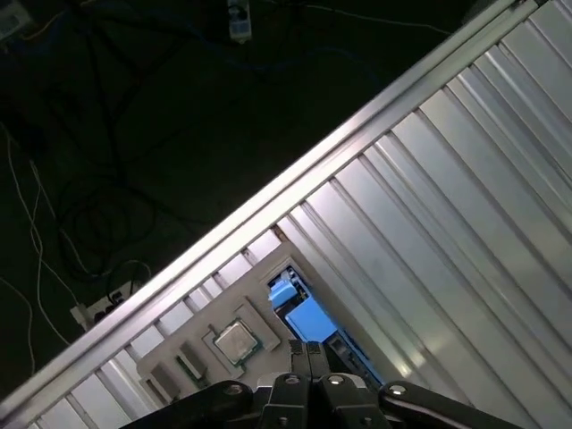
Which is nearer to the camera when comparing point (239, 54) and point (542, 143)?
point (542, 143)

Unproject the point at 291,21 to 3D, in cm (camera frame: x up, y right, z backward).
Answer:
(68.5, 2.0, -121.8)

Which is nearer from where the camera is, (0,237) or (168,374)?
(168,374)

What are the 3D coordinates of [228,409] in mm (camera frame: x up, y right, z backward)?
(-54, -16, -100)

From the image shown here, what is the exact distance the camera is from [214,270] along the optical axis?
0.372m

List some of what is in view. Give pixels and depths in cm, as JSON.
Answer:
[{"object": "square silver chip", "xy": [237, 340], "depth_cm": 34.9}, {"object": "disk", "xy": [308, 316], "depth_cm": 21.4}]

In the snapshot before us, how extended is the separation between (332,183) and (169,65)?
3.474ft

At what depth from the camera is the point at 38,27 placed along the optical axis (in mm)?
1208

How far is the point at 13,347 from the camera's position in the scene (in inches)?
47.05

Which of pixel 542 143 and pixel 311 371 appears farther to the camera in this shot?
pixel 542 143

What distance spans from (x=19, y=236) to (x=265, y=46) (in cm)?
107.4

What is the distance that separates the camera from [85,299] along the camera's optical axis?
3.925ft

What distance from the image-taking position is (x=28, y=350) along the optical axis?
119.4 cm

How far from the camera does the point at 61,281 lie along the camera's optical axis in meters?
1.200

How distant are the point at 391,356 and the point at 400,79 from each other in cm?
29.5

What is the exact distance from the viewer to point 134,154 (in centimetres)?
120.2

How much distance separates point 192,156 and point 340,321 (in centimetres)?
97.2

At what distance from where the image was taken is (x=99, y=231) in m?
1.202
